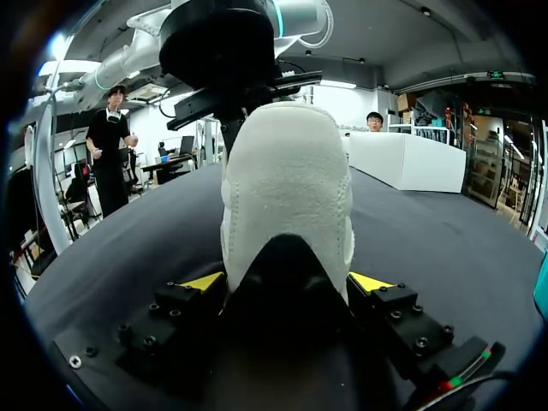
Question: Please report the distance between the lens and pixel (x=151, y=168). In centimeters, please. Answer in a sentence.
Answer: The range from the camera to pixel (x=151, y=168) is 138.9 cm.

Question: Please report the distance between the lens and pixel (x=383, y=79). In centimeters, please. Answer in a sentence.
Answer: The range from the camera to pixel (x=383, y=79) is 353.4 cm.

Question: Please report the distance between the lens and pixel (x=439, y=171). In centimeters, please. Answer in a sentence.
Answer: The range from the camera to pixel (x=439, y=171) is 35.6 cm.

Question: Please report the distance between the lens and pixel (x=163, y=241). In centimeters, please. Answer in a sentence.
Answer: The range from the camera to pixel (x=163, y=241) is 18.4 cm.

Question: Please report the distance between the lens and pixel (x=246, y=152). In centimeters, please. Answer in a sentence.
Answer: The range from the camera to pixel (x=246, y=152) is 7.7 cm.

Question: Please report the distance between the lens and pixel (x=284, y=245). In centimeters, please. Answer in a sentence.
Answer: The range from the camera to pixel (x=284, y=245) is 7.2 cm.

